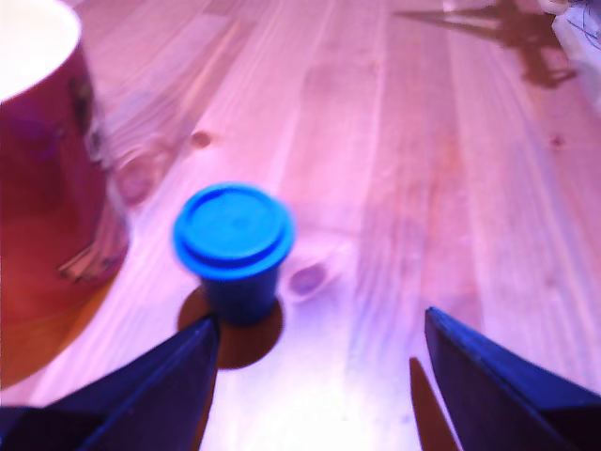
- Depth reading at the dark red coffee cup at (47, 188) (cm)? Tell me briefly.
- Somewhere near 11.4 centimetres.
- Depth reading at the dark-blue coffee capsule at (233, 246) (cm)? Tell me briefly.
- Somewhere near 11.7 centimetres.
- Depth reading at the surface at (197, 62) (cm)? Tell me briefly.
- Somewhere near 27.1 centimetres.
